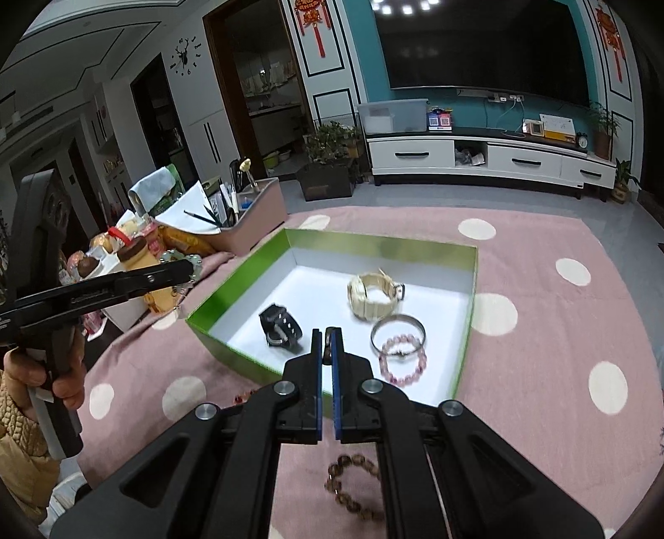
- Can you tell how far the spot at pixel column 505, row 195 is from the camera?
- I'd estimate 1.41 metres.
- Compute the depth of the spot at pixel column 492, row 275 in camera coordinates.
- It's about 0.31 metres away.
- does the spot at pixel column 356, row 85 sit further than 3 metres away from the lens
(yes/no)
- no
